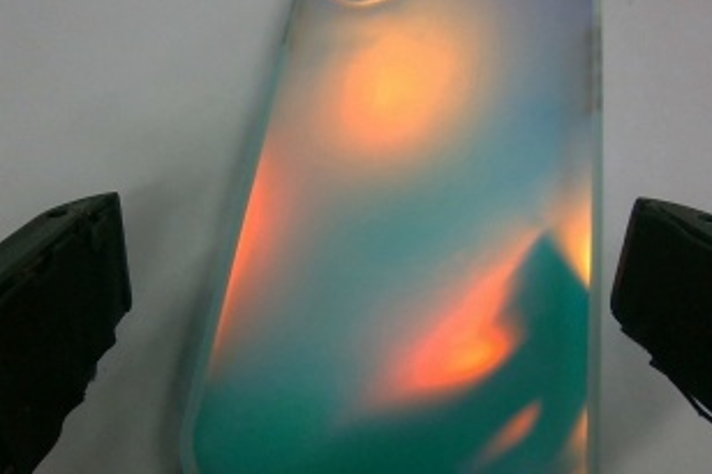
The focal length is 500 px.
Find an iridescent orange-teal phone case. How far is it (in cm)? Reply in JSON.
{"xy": [412, 255], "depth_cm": 10.7}
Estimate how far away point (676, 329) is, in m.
0.073
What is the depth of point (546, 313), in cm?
10.4
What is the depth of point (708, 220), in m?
0.073
